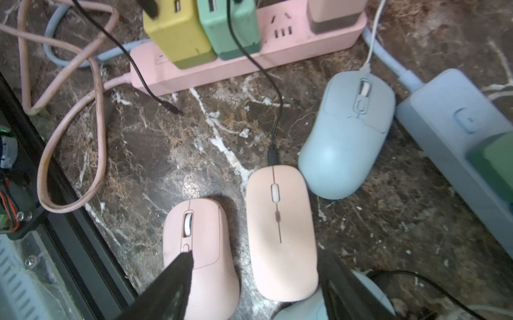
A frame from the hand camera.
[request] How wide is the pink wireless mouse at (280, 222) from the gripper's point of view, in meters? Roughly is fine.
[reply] 0.06
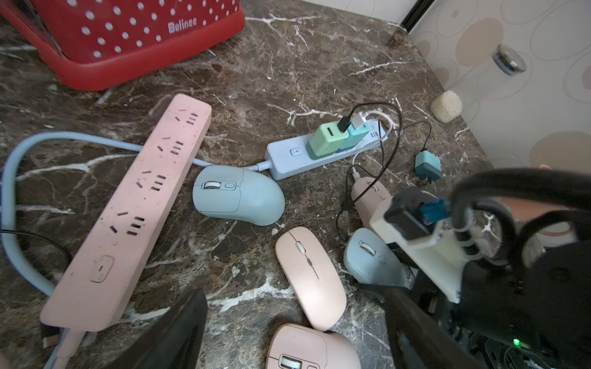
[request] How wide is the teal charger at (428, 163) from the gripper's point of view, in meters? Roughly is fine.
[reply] 0.05
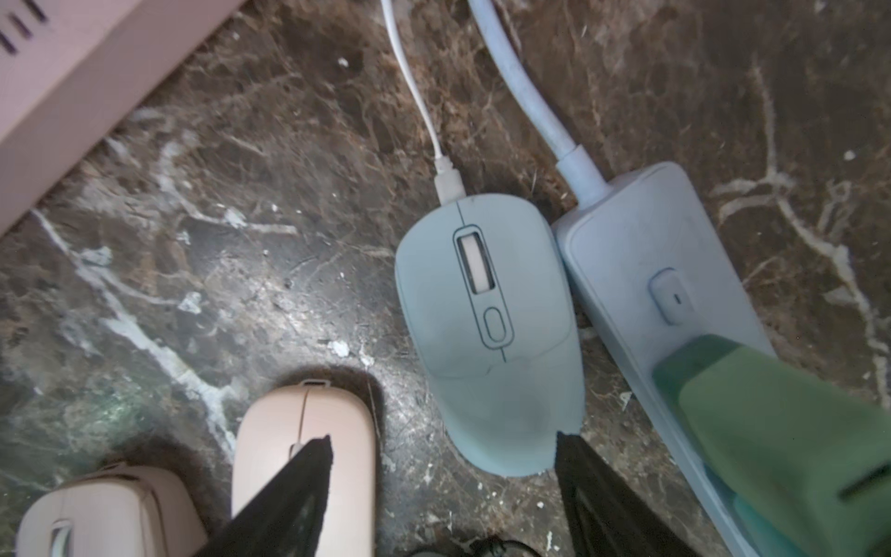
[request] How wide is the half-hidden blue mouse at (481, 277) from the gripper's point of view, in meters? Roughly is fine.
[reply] 0.05
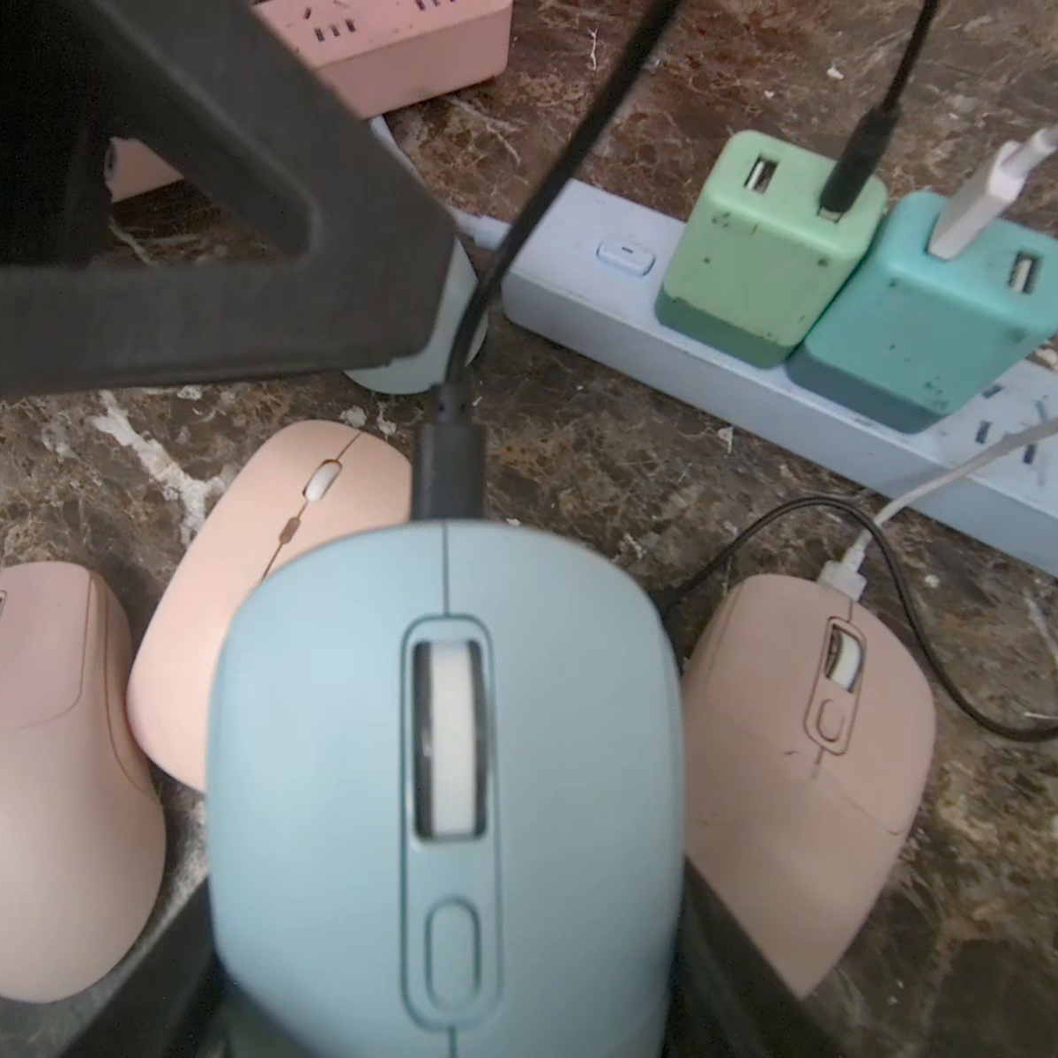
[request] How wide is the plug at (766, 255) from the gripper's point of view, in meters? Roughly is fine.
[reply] 0.04
